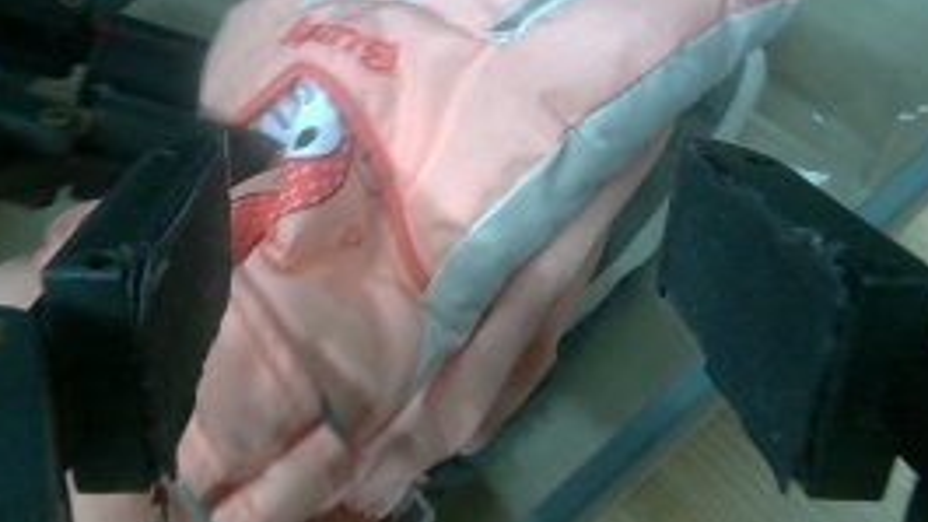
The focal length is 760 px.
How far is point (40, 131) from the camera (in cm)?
12.7
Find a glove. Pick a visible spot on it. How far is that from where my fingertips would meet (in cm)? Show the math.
Where the fingertips would meet: pixel (433, 201), depth ~ 11.2 cm
Glove: pixel (471, 54), depth ~ 14.4 cm
Forward = object depth - fingertip depth = 14.4 - 11.2 = 3.2 cm
Right of the fingertips ~ 1.0 cm
Down from the fingertips ~ -2.6 cm
Total distance = sqrt(forward**2 + right**2 + down**2) = sqrt(3.2**2 + 1.0**2 + (-2.6)**2) = 4.2 cm
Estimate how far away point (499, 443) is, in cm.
20.5
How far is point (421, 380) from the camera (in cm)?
14.2
